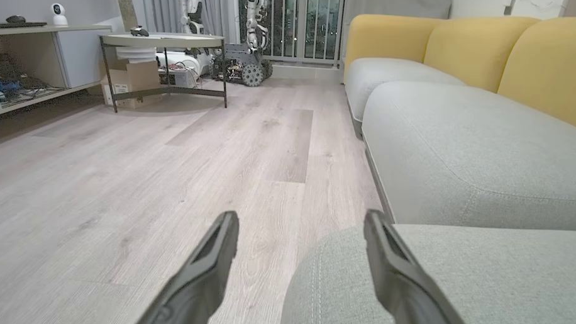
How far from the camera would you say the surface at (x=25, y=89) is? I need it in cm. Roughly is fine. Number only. 175
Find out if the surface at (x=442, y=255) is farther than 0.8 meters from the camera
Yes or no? No
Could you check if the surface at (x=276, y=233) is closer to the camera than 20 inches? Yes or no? No
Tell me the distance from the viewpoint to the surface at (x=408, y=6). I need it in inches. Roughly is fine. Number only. 122
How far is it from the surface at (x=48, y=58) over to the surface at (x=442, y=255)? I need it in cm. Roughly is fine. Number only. 226
